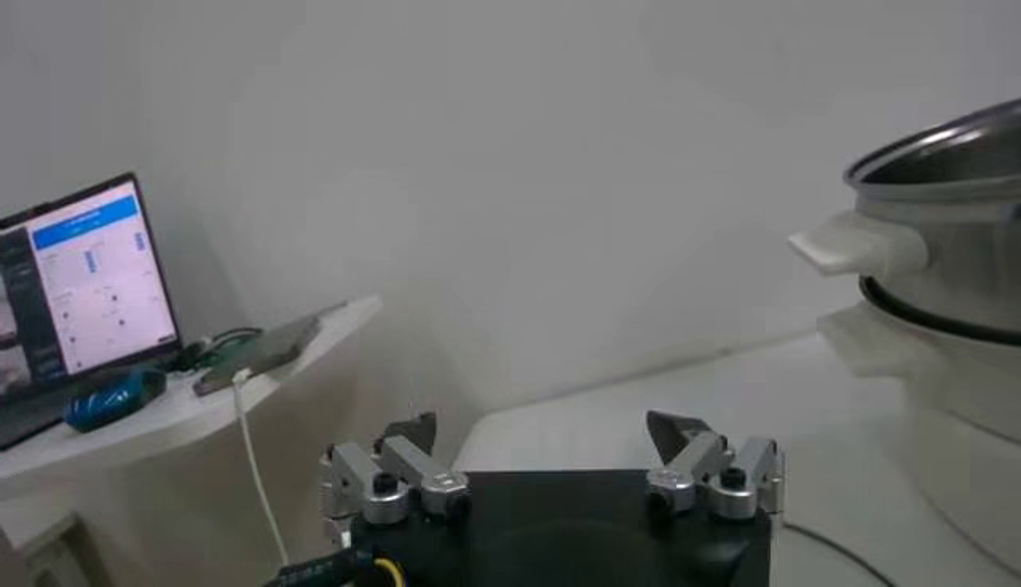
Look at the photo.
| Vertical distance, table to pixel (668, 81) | 33 cm |
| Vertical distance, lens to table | 28 cm |
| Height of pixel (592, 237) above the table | 19 cm |
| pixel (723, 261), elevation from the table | 12 cm |
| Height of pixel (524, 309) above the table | 12 cm |
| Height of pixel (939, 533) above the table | 0 cm |
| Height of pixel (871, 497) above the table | 0 cm |
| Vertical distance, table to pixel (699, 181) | 22 cm |
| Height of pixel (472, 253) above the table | 21 cm |
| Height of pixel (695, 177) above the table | 22 cm |
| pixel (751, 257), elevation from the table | 11 cm |
